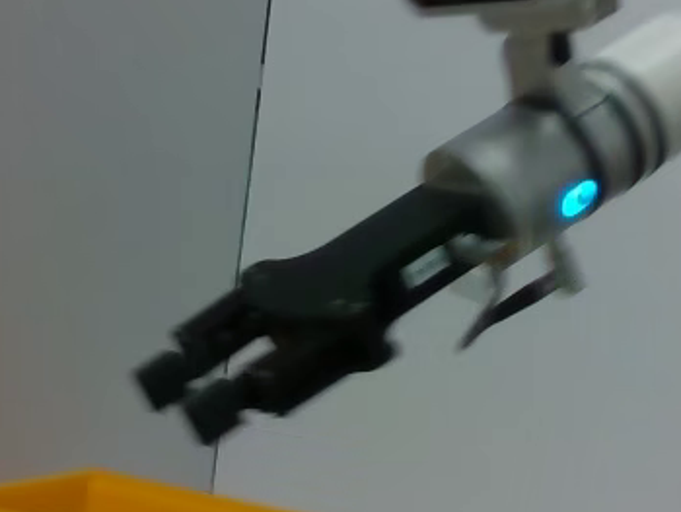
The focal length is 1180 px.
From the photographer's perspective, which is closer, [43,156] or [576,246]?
[43,156]

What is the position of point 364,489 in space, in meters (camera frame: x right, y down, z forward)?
(0.019, 0.187, 0.949)

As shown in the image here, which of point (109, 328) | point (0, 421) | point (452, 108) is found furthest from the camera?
point (452, 108)

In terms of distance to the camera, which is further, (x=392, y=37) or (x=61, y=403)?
(x=392, y=37)

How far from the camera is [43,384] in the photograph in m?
0.751

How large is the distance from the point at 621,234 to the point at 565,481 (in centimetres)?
18.9

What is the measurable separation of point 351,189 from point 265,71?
0.128m

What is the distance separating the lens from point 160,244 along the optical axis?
871mm

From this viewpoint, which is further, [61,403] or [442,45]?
[442,45]

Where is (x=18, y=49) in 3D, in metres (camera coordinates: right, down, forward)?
(-0.193, -0.124, 0.700)

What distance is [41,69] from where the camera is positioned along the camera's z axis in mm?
724

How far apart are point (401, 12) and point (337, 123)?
0.332 feet

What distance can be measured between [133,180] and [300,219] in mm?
191

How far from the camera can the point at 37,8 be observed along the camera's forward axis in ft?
2.348

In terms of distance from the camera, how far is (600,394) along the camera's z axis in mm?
901

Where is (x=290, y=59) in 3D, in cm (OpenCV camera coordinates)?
(-4.1, -16.4, 99.2)

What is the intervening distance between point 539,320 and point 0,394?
0.415 metres

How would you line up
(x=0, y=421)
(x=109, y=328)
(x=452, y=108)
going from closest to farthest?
(x=0, y=421) → (x=109, y=328) → (x=452, y=108)

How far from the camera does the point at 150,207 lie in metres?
0.854

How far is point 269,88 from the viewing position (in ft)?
3.269

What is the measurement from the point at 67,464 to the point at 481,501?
1.066ft

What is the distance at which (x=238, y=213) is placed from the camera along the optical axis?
0.983 meters

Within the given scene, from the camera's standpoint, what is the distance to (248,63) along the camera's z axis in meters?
0.974
